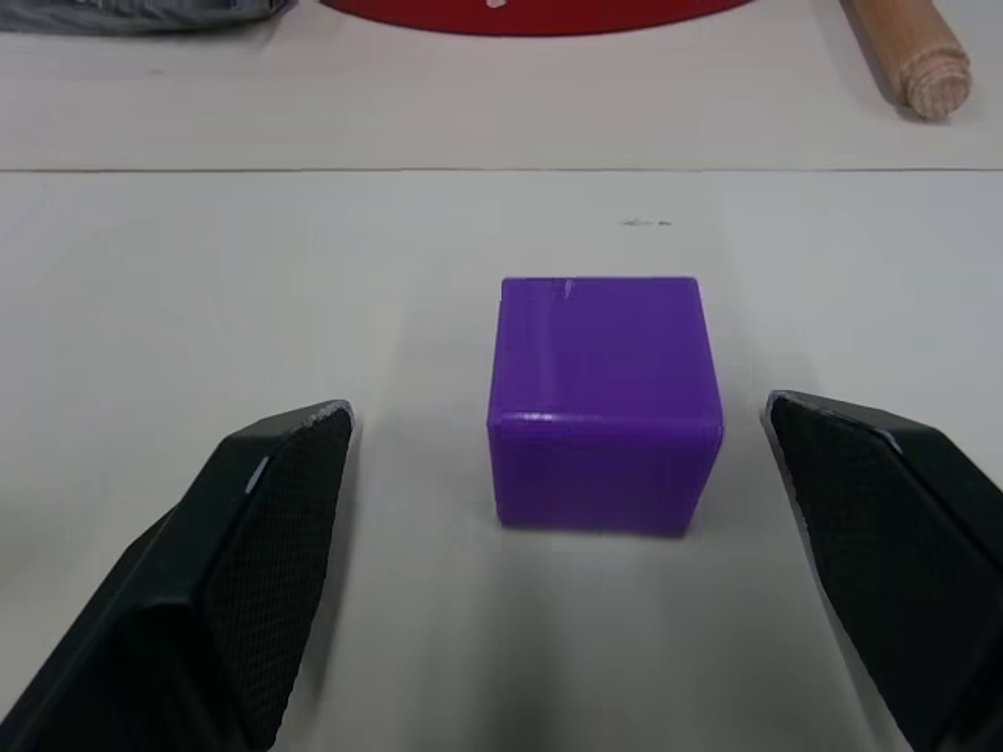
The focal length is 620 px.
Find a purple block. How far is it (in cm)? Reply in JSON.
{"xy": [605, 400], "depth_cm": 8.0}
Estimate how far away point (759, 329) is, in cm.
12.3
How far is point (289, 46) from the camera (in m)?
0.233
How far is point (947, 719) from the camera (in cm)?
6.2
